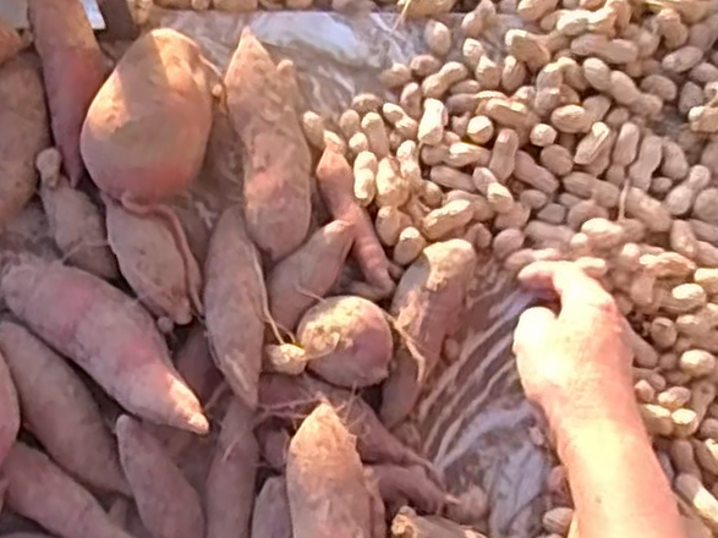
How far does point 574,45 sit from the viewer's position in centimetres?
59.9

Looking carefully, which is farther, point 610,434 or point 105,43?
point 105,43

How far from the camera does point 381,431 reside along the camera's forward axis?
0.524 meters

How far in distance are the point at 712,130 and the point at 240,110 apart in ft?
1.030

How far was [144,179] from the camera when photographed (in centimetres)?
50.9

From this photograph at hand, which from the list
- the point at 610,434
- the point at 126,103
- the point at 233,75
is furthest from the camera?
the point at 233,75

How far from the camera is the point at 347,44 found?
1.976 ft

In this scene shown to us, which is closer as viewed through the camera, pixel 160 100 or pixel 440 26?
pixel 160 100

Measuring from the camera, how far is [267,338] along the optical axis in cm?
52.0

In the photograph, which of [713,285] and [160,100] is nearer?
[160,100]

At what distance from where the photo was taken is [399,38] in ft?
1.985

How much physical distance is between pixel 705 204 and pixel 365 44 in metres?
0.250

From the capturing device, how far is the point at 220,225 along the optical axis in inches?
21.69

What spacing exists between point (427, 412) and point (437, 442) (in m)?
0.019

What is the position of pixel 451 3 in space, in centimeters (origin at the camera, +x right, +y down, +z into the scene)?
(6.6, -19.1, 60.9)

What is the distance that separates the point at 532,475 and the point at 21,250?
36.3 cm

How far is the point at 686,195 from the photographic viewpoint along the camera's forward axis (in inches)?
23.22

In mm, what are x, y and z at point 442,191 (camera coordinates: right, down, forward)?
(54, -53, 576)

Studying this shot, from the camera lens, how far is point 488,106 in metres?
0.578

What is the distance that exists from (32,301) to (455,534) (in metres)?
0.287

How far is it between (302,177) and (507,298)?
0.514 feet

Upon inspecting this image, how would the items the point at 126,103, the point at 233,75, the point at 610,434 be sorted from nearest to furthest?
1. the point at 610,434
2. the point at 126,103
3. the point at 233,75

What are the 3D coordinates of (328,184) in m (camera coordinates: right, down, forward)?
(-0.021, -0.056, 0.559)
